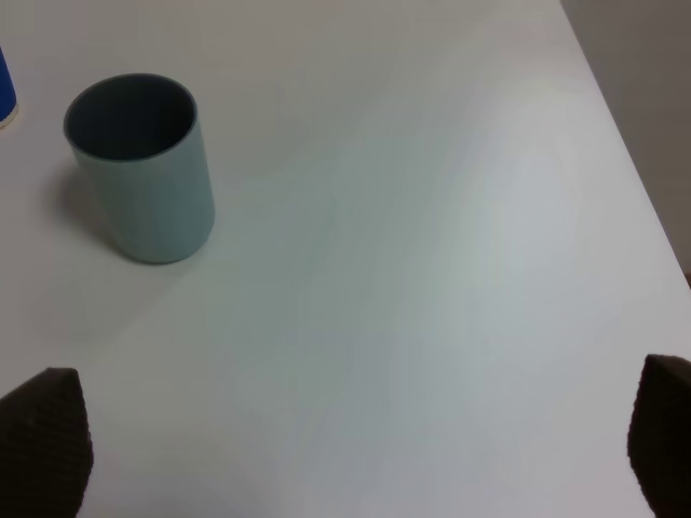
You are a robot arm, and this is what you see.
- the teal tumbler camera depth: 31.3 centimeters.
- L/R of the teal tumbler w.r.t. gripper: Left.
